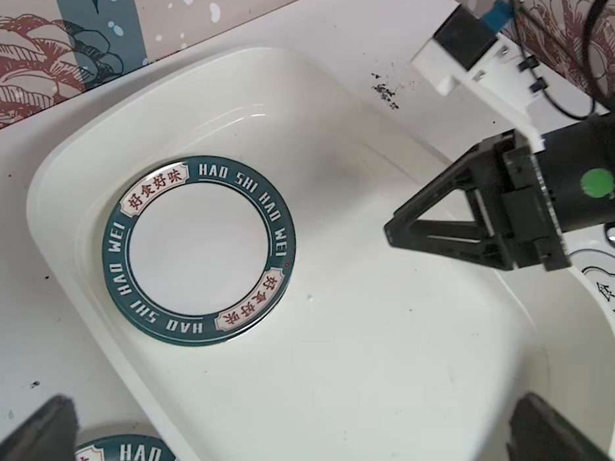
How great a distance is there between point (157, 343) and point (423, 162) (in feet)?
0.987

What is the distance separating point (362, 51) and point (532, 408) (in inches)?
24.16

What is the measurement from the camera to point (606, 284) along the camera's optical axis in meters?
0.518

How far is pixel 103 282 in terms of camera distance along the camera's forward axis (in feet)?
1.351

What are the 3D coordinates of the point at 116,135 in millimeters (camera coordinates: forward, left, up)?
(412, 184, 86)

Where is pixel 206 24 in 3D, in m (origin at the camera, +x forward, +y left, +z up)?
(0.596, 0.144, 0.276)

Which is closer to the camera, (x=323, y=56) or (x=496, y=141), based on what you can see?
(x=496, y=141)

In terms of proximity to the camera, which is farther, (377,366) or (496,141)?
(377,366)

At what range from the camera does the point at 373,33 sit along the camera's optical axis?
2.177 ft

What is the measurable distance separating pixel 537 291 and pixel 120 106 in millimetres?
426

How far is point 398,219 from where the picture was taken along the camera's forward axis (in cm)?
30.7

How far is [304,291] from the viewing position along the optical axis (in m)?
0.449

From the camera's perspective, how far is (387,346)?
44.0 centimetres

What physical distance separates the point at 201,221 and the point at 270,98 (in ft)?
0.555

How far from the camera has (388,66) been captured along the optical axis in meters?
0.633

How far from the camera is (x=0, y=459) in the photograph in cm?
7.9

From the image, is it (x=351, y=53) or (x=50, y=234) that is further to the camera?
(x=351, y=53)

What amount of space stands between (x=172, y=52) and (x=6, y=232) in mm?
305

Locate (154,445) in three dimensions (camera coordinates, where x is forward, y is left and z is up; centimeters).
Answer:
(36.1, 11.8, -15.0)

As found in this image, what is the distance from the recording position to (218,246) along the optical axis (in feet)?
1.444

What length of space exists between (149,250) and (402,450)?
275 mm

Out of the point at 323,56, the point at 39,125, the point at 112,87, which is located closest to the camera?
the point at 39,125

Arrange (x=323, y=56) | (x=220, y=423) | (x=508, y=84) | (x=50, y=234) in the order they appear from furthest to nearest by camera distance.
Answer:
1. (x=323, y=56)
2. (x=220, y=423)
3. (x=50, y=234)
4. (x=508, y=84)
